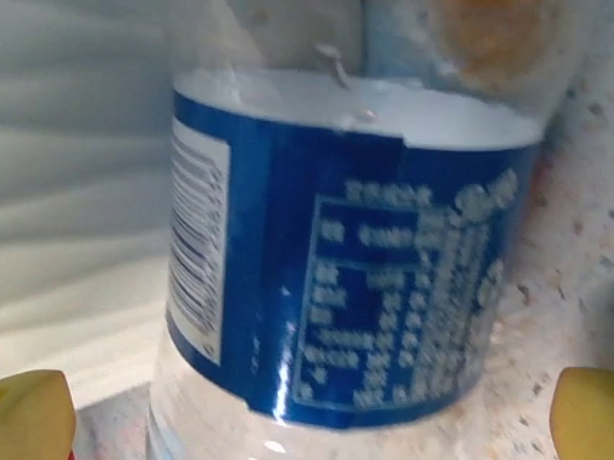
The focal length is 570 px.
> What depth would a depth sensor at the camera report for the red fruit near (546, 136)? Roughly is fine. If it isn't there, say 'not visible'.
not visible
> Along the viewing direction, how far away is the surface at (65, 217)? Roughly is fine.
9 centimeters from the camera.
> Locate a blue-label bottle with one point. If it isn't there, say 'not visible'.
(344, 272)
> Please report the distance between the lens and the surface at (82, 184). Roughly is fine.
It's about 9 centimeters away.
